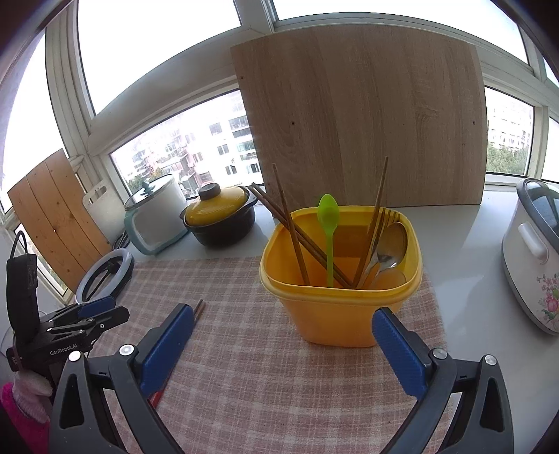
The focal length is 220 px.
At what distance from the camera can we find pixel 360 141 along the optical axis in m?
0.368

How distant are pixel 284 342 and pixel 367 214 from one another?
195 millimetres

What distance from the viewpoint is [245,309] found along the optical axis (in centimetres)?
32.5

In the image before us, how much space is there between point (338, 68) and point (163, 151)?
55.4cm

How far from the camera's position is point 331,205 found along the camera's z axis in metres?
0.219

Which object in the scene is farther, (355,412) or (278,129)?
(278,129)

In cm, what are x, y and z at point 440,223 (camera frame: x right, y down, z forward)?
(33.4, -4.1, 36.1)

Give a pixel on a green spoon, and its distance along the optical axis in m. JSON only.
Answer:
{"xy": [328, 231], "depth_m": 0.230}

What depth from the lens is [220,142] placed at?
1.757 feet

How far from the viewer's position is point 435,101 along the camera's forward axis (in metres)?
0.274

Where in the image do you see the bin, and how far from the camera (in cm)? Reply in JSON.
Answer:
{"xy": [341, 314], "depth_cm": 17.1}

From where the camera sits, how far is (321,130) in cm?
37.1

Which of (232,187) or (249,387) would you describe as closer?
(249,387)

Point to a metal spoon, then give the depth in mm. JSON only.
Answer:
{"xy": [390, 248], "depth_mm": 203}

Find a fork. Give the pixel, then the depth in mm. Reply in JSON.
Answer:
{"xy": [386, 218], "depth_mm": 207}

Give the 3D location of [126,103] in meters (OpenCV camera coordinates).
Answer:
(-0.444, -0.397, 0.393)

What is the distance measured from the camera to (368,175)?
406 mm

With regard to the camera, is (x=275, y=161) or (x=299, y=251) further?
(x=275, y=161)

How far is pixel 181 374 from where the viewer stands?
25.0 cm

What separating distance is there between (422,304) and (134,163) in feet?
2.916

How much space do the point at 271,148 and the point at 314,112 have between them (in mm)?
115
